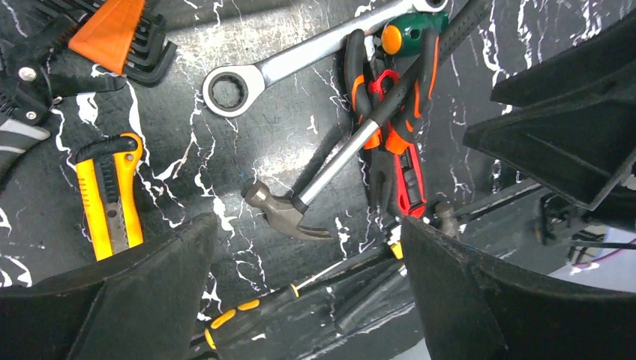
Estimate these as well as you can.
### Measured only along the gripper's pointing direction, how far away from the fingertips is the wrench?
0.129 m.

